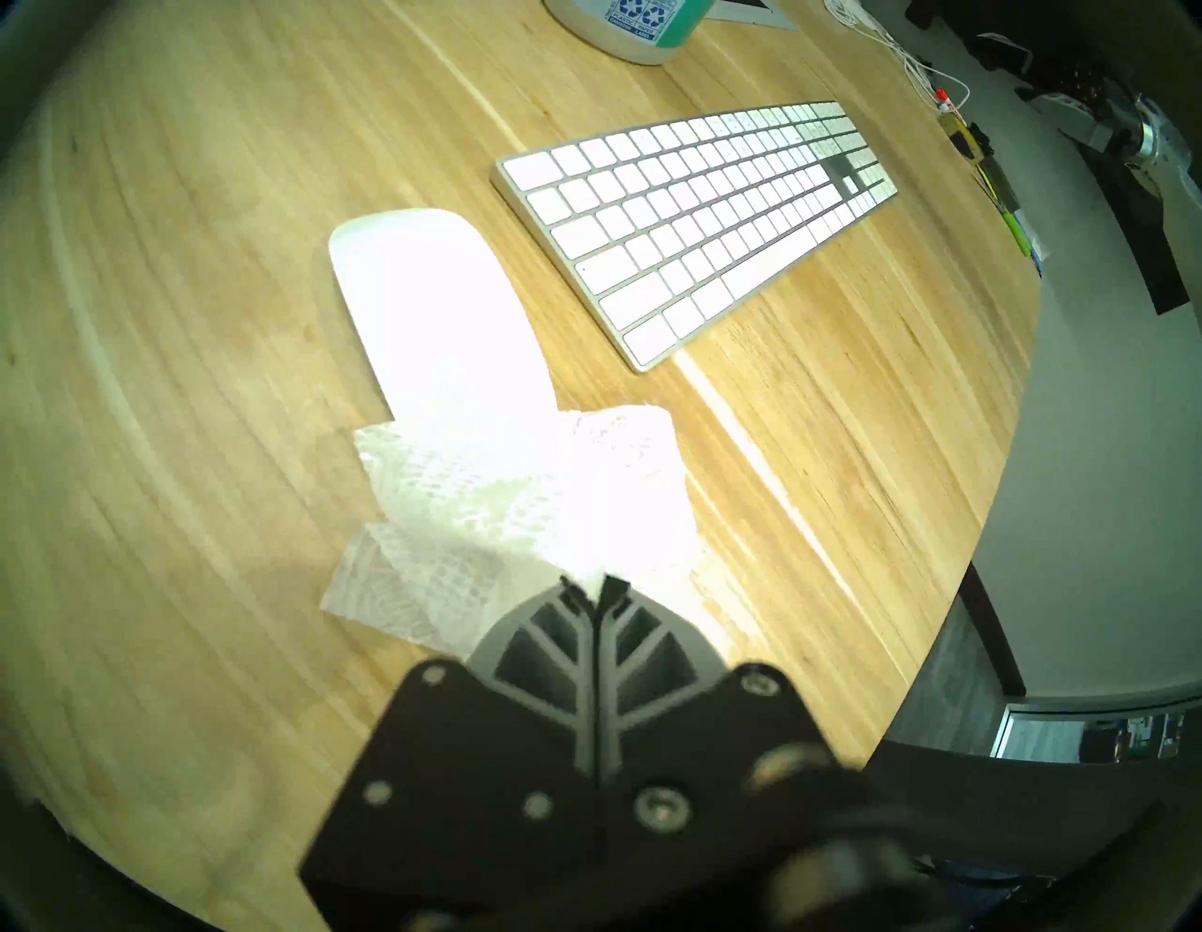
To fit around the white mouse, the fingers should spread 5.7 cm.
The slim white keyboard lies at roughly 22.7 cm from the camera.
